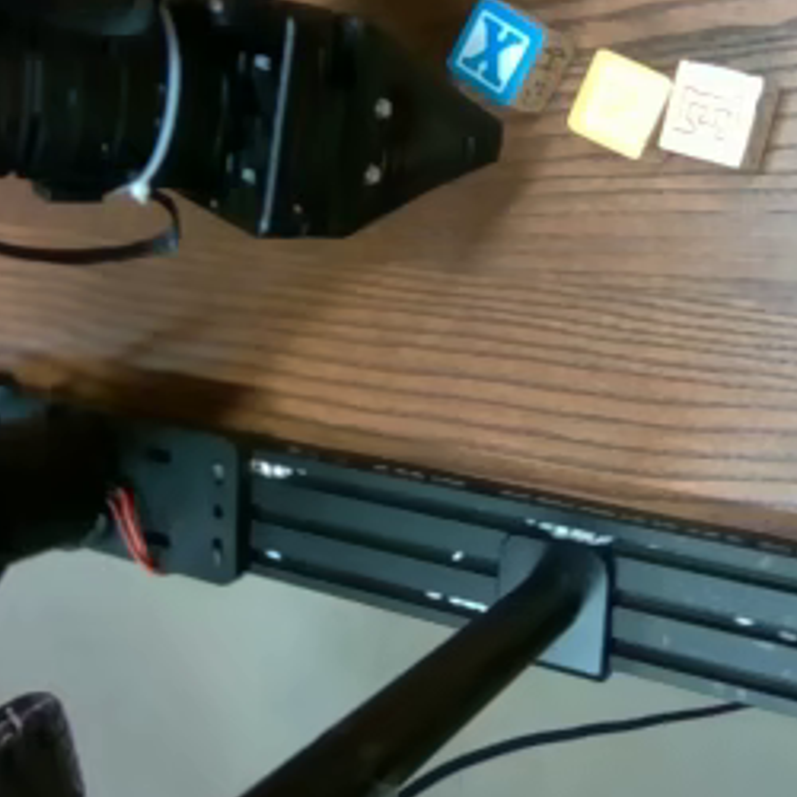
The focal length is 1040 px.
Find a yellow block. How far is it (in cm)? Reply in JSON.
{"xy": [613, 119], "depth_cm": 36.1}
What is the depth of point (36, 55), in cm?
26.0
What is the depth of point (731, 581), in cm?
37.8
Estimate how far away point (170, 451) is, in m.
0.467
